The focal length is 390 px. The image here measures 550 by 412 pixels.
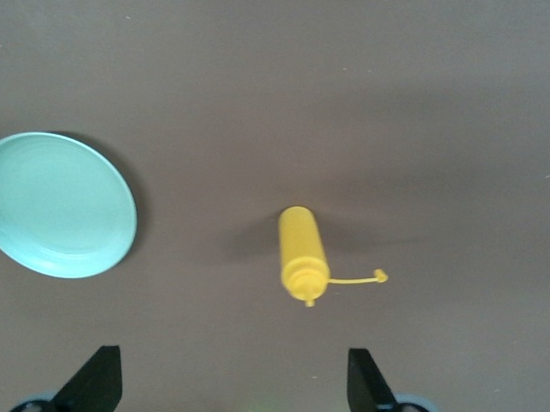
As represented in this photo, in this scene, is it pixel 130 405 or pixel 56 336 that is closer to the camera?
pixel 56 336

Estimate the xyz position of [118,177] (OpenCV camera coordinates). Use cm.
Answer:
(-19.2, -3.5, 46.7)

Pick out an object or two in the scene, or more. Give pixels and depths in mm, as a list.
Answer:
- yellow squeeze bottle (301, 255): 392 mm

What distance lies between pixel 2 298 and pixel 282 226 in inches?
17.12

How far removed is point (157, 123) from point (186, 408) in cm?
49.3

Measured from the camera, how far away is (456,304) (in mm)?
584

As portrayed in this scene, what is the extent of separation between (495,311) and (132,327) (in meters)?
0.558

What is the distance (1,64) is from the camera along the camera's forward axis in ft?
1.402

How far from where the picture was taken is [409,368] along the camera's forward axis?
2.083 ft

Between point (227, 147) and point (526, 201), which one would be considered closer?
point (227, 147)

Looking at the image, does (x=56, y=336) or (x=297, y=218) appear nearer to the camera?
(x=297, y=218)

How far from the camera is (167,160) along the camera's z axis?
47.9 cm

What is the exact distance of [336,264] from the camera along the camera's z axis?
1.797 feet

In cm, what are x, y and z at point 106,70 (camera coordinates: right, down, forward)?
(-19.2, -15.4, 43.5)

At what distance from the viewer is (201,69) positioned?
0.439 m

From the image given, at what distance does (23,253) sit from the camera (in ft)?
1.649

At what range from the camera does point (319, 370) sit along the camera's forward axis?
0.631m

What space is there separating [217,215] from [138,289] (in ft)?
0.556
